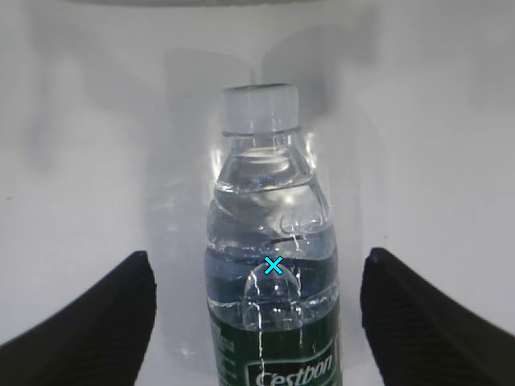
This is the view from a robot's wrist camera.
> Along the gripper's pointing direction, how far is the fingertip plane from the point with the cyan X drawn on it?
3cm
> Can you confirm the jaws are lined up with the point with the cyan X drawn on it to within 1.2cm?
No
